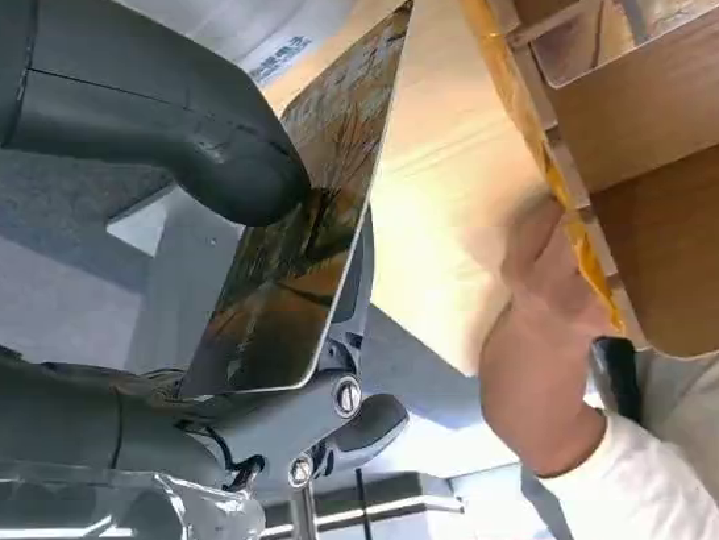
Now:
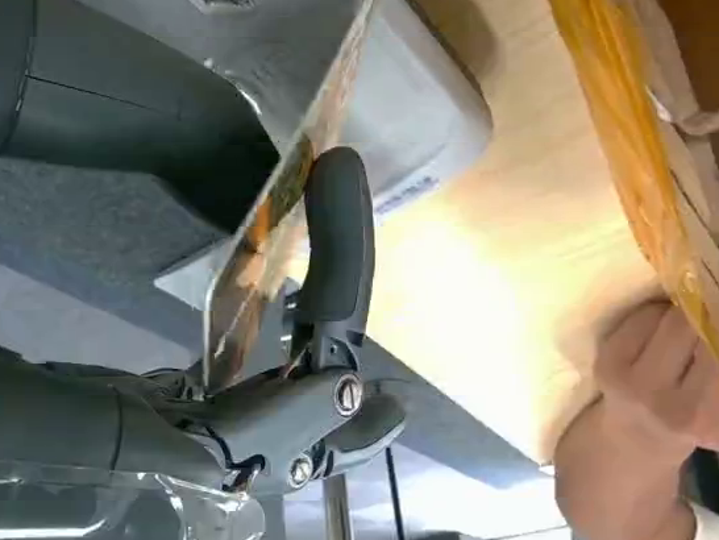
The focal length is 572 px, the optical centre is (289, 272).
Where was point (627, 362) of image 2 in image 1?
[529, 259]
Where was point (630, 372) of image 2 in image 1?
[531, 267]
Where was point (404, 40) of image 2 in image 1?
out of view
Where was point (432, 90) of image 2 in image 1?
out of view
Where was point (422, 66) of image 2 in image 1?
out of view
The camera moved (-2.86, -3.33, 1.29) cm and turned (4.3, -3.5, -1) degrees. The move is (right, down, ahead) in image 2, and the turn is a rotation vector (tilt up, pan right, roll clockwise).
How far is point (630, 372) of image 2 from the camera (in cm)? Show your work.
In image 1: (531, 267)
Lens distortion: small
Corrected for the turn = (531, 267) rotated by (-4.3, 3.5, 1) degrees = (574, 315)
Shift in y = 315 − 372 = -57 px
Pixels from centre = 315 − 272 = 43 px
Depth = (focal length × move down − pixels from centre × move ahead) / shift = (572 × (-3.33) − 43 × 1.29) / (-57) = (-1904.76 − 55.47) / (-57) = -1960.23 / (-57) = 34.4 cm
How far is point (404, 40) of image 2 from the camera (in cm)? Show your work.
In image 1: out of view, so can't triangulate
Depth ≈ 14.4 cm
